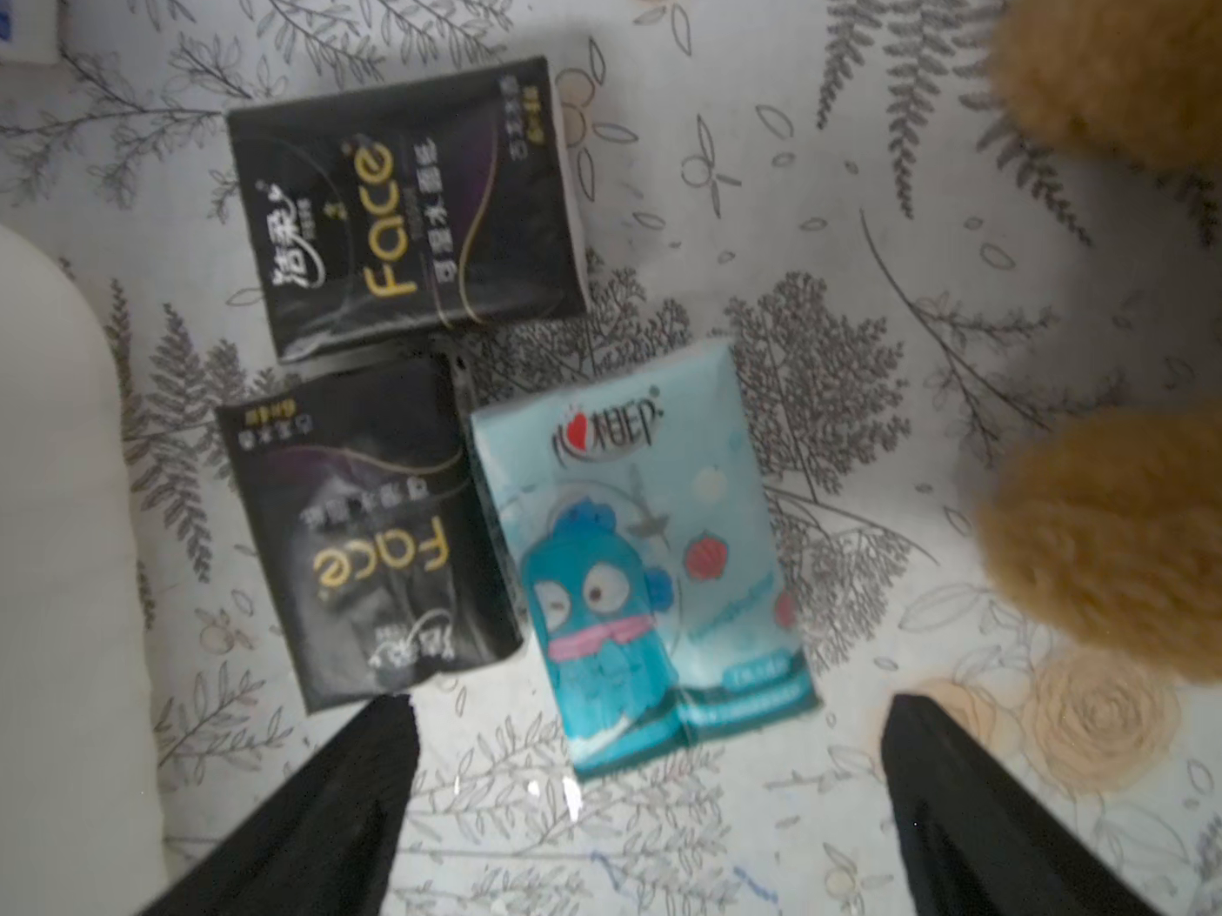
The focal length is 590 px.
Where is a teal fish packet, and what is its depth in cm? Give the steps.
Position in the image: (619, 464)
Edges: (598, 382), (706, 740)
Size in the image = sqrt((706 - 598)**2 + (740 - 382)**2) = 374 px
Physical size ~ 7.3 cm
Distance = focal length * physical size / size in the image = 590 * 7.3 / 374 = 11.5 cm
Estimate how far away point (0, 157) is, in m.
0.133
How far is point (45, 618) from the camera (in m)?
0.108
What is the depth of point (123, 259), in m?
0.135
